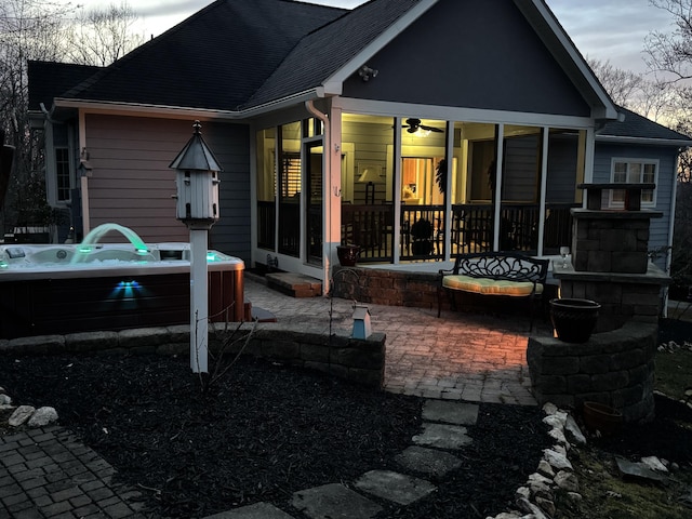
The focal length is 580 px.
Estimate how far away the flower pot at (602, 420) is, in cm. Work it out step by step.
Opposite edges: (583, 418), (623, 418)
Real size ≈ 29.5 cm
Size in the image = 623 − 583 = 40 px
Distance = focal length × real size ÷ size in the image = 580 × 29.5 ÷ 40 = 427.8 cm
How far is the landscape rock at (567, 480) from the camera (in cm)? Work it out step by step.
Opposite edges: (554, 481), (578, 481)
Real size ≈ 13.5 cm
Size in the image = 578 − 554 = 24 px
Distance = focal length × real size ÷ size in the image = 580 × 13.5 ÷ 24 = 326.2 cm
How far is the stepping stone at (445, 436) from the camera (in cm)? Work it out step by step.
Opposite edges: (413, 436), (471, 442)
Real size ≈ 36.9 cm
Size in the image = √((471 − 413)² + (442 − 436)²) = 58 px
Distance = focal length × real size ÷ size in the image = 580 × 36.9 ÷ 58 = 369.0 cm
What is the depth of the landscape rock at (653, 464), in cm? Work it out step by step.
Opposite edges: (640, 460), (666, 465)
Real size ≈ 18.2 cm
Size in the image = √((666 − 640)² + (465 − 460)²) = 26 px
Distance = focal length × real size ÷ size in the image = 580 × 18.2 ÷ 26 = 406.0 cm
